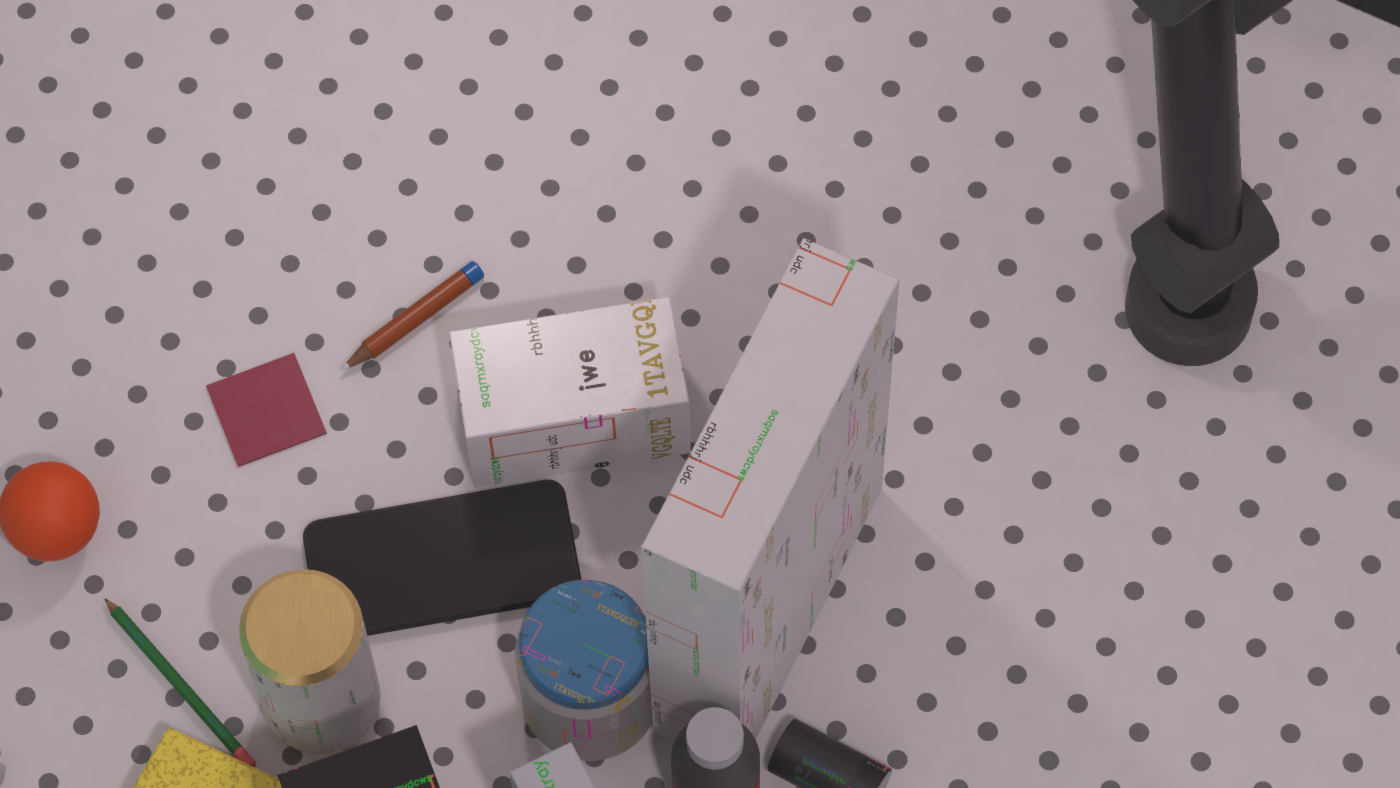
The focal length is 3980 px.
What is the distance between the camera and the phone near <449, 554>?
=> 2.26 m
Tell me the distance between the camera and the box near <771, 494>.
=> 1.98 m
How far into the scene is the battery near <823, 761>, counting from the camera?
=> 2.18 m
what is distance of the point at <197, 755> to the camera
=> 2.18 m
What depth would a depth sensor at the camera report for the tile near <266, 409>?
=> 2.30 m
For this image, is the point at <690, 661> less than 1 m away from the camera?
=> No
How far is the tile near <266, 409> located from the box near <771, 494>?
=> 0.44 m
